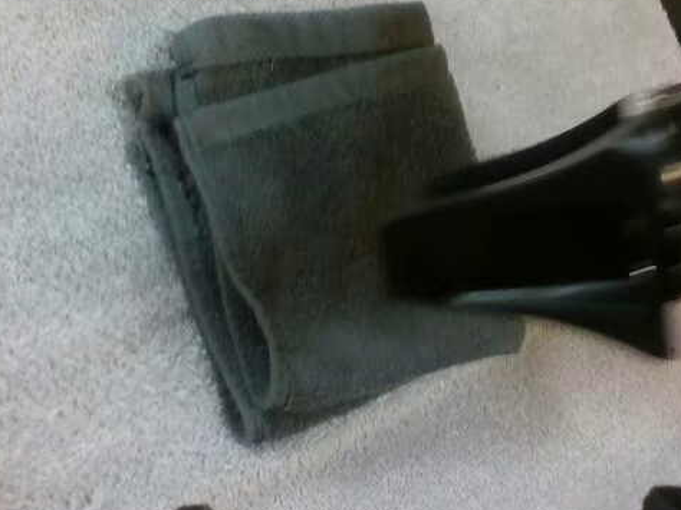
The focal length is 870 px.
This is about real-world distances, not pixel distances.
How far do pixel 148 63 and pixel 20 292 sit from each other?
9.1cm

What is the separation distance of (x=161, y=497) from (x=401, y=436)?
0.318 feet

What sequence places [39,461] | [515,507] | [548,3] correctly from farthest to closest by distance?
[548,3], [515,507], [39,461]

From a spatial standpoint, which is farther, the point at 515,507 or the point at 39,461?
the point at 515,507

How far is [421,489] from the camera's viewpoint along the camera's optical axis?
1.068 feet

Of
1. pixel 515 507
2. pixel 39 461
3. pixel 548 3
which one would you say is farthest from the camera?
pixel 548 3

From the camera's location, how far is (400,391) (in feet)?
1.097

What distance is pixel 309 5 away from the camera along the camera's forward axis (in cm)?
36.4

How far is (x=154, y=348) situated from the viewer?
0.910ft

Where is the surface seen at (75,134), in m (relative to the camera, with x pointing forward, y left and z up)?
(0.282, 0.083, 0.038)

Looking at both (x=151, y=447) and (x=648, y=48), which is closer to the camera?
(x=151, y=447)

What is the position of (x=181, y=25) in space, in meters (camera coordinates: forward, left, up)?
(0.319, 0.056, 0.082)

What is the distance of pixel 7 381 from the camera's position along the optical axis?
0.250m

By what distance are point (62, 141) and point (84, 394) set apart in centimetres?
7.9

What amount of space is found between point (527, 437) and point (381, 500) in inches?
3.21

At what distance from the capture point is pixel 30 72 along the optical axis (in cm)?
28.0

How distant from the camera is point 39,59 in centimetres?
28.3

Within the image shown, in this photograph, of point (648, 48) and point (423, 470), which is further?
point (648, 48)

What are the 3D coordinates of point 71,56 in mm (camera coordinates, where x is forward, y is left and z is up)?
(289, 86, 63)

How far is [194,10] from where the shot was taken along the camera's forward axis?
324mm

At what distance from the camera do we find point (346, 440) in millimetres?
314

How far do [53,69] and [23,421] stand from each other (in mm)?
110

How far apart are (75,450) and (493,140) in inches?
9.49
